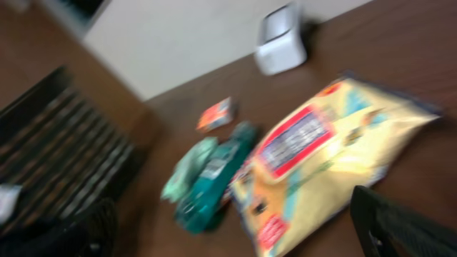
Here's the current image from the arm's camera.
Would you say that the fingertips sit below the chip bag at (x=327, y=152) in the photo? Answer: Yes
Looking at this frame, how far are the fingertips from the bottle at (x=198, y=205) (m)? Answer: Approximately 0.212 m
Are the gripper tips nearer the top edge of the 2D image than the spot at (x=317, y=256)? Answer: Yes
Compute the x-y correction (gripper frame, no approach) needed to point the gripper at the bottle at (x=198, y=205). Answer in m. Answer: 0.036 m left; 0.142 m down
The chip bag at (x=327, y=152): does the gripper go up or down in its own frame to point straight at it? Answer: Down
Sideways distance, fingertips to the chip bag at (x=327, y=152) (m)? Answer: 0.103 m right
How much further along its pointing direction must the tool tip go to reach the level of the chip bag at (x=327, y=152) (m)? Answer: Approximately 0.134 m
